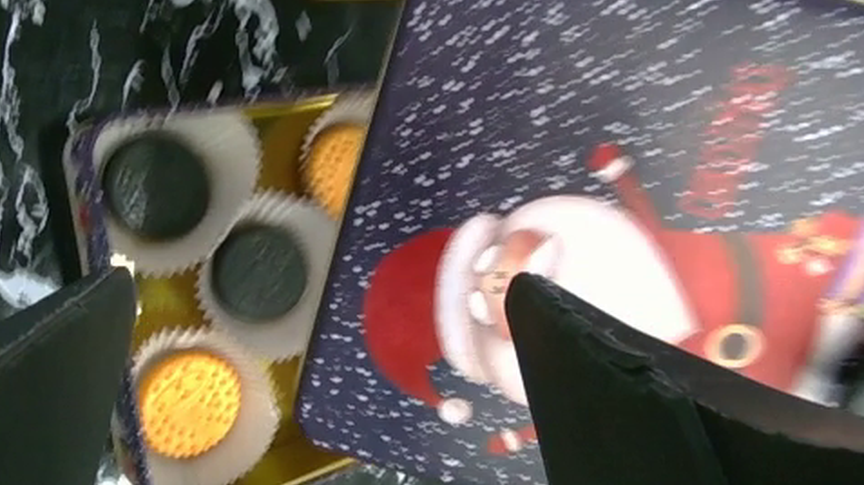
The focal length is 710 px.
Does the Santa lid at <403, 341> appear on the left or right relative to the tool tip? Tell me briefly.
right
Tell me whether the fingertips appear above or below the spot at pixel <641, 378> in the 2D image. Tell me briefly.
The fingertips appear above the spot at pixel <641, 378> in the 2D image.
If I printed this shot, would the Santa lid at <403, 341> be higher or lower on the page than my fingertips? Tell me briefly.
The Santa lid at <403, 341> is lower in the shot.
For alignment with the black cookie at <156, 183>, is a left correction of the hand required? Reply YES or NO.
YES
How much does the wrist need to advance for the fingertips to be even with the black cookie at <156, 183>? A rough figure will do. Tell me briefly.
The black cookie at <156, 183> is 5 inches ahead.
